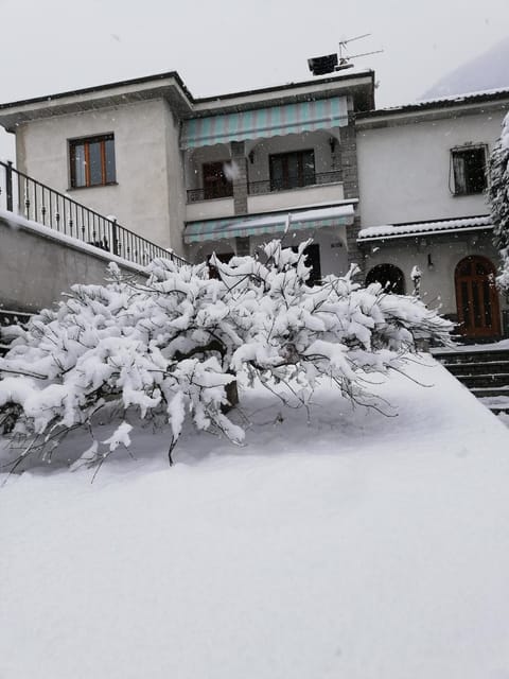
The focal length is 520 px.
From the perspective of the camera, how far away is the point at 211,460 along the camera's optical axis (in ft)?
11.8

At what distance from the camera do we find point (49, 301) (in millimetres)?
6020

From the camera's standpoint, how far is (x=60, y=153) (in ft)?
46.2

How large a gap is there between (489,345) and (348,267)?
17.2ft

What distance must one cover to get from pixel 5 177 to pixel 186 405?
3.24m

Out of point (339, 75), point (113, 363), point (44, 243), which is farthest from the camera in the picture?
point (339, 75)

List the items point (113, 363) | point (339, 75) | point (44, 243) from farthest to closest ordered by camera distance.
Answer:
point (339, 75)
point (44, 243)
point (113, 363)

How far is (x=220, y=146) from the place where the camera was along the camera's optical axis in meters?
15.6

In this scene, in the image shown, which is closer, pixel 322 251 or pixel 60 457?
pixel 60 457

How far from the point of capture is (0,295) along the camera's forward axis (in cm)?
521

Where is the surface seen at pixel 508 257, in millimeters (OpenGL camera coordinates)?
(5622, 1819, -11578)

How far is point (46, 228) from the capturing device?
19.5 feet

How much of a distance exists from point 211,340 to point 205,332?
0.13 m

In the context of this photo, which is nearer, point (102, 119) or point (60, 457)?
point (60, 457)

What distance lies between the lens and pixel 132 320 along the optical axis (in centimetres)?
441

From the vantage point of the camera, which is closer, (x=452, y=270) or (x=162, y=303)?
(x=162, y=303)

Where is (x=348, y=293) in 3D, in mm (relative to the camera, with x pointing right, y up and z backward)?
(806, 396, -4492)

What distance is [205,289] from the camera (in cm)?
417

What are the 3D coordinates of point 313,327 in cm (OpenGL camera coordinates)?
(43, 9, -385)

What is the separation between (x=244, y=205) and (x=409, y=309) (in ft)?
35.4

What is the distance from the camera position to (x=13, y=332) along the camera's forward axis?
15.2 ft

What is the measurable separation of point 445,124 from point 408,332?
1170 cm

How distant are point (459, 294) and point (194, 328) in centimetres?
1164
